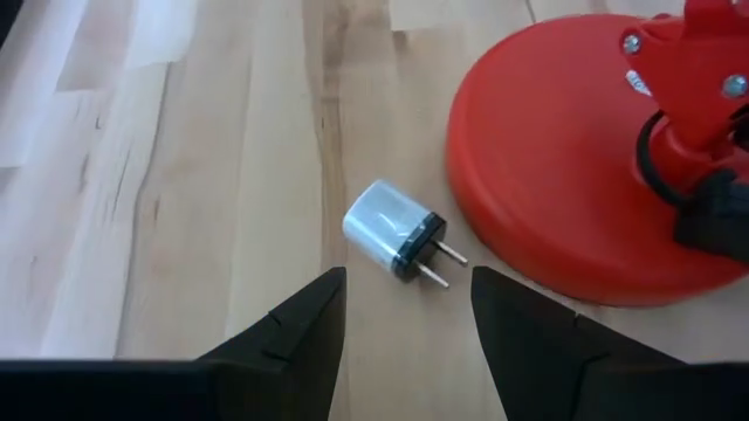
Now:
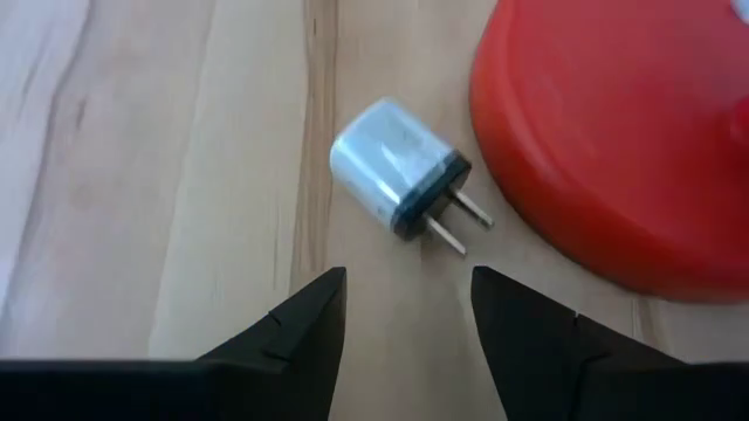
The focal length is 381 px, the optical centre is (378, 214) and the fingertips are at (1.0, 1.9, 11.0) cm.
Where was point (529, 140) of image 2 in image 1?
[487, 197]
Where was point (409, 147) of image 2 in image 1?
[399, 212]
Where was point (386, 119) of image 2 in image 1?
[381, 194]
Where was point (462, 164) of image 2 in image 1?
[439, 221]
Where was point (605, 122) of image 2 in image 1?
[541, 176]
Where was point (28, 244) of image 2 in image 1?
[127, 312]
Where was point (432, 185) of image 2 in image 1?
[417, 238]
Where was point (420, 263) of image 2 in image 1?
[419, 299]
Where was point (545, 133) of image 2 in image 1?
[498, 191]
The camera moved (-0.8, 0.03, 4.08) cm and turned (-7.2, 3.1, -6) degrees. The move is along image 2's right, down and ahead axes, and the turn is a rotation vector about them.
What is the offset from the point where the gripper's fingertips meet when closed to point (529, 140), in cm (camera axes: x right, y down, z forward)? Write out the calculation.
Match in image 1: (487, 197)
Lens distortion: small
Corrected for the turn = (487, 197) rotated by (7.2, -3.1, 6) degrees = (470, 160)
Shift in x = 470 - 529 = -59 px
Pixels from centre = 470 - 378 = 92 px
Depth = (focal length * move right - pixels from centre * move ahead) / shift = (381 * (-0.8) - 92 * 4.08) / (-59) = (-304.8 - 375.36) / (-59) = -680.16 / (-59) = 11.5 cm
Right of the camera = (x - centre x) * depth / focal length = (529 - 378) * 11.5 / 381 = 4.6 cm
Down from the camera = (y - centre y) * depth / focal length = (140 - 214) * 11.5 / 381 = -2.2 cm
From the fingertips = (right, down, depth) - fingertips = (4.6, -2.2, 11.5) - (1.0, 1.9, 11.0) = (3.6, -4.1, 0.5) cm
Between the fingers? no
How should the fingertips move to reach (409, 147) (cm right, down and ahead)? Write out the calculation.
Match in image 1: (399, 212)
Lens distortion: small
Corrected for the turn = (399, 212) rotated by (7.2, -3.1, 6) degrees = (381, 165)
Shift in x = 381 - 409 = -28 px
Pixels from centre = 381 - 378 = 3 px
Depth = (focal length * move right - pixels from centre * move ahead) / shift = (381 * (-0.8) - 3 * 4.08) / (-28) = (-304.8 - 12.24) / (-28) = -317.04 / (-28) = 11.3 cm
Right of the camera = (x - centre x) * depth / focal length = (409 - 378) * 11.3 / 381 = 0.9 cm
Down from the camera = (y - centre y) * depth / focal length = (147 - 214) * 11.3 / 381 = -2.0 cm
From the fingertips = (right, down, depth) - fingertips = (0.9, -2.0, 11.3) - (1.0, 1.9, 11.0) = (-0.1, -3.9, 0.3) cm
Between the fingers? no
